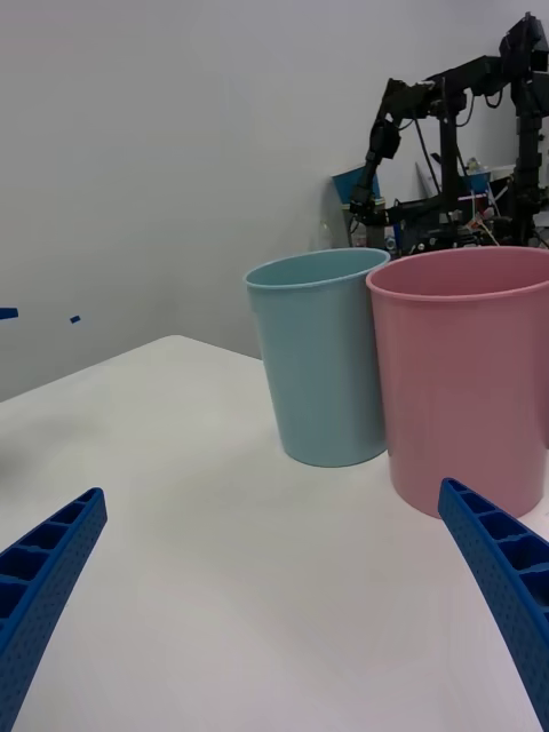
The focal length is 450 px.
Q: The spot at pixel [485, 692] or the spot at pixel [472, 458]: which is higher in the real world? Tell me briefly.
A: The spot at pixel [472, 458] is higher.
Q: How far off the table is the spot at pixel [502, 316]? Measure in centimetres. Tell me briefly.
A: It's 20.1cm up.
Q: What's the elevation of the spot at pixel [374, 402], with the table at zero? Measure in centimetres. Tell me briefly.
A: It's 7.1cm up.
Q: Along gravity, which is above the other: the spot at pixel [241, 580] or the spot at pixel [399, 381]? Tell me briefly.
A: The spot at pixel [399, 381] is higher.
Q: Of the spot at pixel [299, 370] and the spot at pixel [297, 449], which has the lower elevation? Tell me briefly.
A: The spot at pixel [297, 449] is lower.
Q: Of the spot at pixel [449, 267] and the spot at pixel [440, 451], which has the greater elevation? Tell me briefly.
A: The spot at pixel [449, 267] is higher.
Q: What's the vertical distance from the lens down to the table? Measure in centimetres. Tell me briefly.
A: The camera is at 32.6cm.
